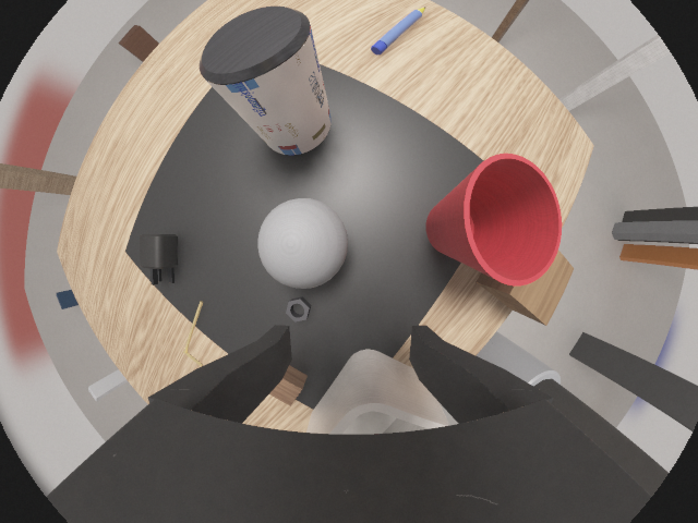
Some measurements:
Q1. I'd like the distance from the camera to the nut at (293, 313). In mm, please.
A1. 208

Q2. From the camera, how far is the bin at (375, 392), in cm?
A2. 14.3

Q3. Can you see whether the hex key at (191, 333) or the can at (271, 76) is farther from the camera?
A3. hex key

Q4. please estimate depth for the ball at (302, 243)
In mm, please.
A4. 141

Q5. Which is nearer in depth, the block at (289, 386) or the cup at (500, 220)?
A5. cup

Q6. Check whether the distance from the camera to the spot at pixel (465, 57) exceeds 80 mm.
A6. Yes.

